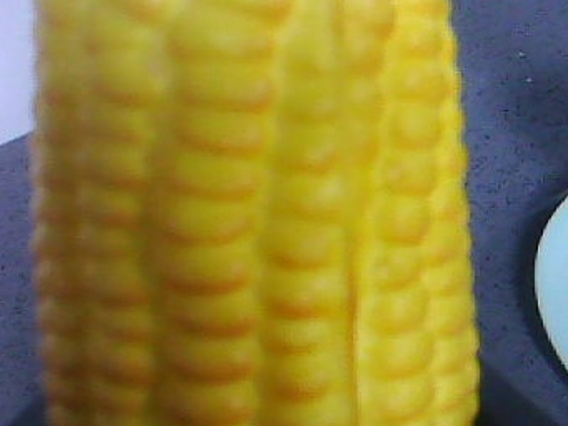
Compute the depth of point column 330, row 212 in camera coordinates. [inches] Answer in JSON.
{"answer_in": 3.0}
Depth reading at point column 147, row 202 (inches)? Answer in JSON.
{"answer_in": 3.0}
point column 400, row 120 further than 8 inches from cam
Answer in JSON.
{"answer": false}
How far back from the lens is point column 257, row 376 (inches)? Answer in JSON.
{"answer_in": 3.1}
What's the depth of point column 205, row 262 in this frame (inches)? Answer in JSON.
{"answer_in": 3.0}
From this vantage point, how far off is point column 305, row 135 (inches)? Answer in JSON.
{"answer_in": 3.0}
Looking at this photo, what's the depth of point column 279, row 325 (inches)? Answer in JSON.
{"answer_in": 3.1}
